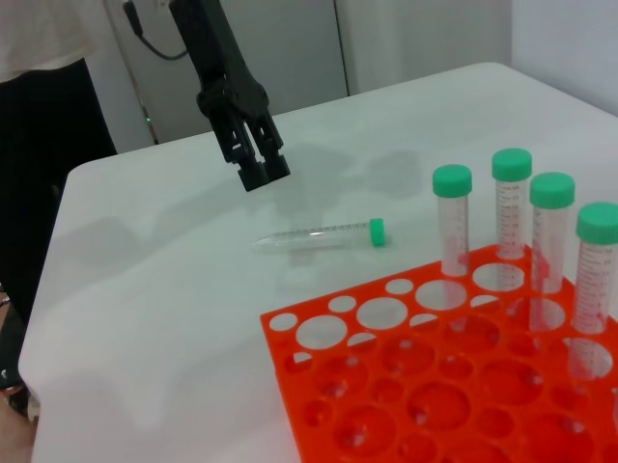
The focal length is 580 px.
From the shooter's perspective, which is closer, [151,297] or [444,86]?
[151,297]

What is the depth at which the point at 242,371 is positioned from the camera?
41.4cm

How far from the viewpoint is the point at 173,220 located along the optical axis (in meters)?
0.615

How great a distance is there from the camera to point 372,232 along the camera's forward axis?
20.47 inches

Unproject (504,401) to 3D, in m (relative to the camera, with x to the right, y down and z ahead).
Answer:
(0.096, 0.086, 0.300)

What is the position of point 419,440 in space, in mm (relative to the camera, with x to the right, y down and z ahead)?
(51, 103, 291)

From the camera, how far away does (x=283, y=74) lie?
83.15 inches

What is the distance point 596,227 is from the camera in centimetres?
27.8

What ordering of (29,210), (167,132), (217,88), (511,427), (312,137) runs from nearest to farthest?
(511,427), (217,88), (312,137), (29,210), (167,132)

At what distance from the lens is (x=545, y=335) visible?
1.060ft

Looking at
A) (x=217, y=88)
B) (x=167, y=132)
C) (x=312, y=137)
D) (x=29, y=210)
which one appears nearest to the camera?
(x=217, y=88)

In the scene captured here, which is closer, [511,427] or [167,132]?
[511,427]

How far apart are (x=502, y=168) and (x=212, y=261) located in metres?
0.289

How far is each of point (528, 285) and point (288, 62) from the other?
185.6 centimetres

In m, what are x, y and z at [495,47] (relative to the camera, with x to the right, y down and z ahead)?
(0.295, -0.304, 0.964)

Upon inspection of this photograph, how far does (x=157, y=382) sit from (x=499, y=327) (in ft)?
0.779

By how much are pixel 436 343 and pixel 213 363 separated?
17.2 centimetres

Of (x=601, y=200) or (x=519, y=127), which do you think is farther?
(x=519, y=127)

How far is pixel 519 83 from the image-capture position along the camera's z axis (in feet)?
2.611

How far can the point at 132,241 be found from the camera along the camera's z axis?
0.590m

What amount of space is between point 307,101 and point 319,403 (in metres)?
1.939

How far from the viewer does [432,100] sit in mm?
792

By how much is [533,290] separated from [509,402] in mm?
81
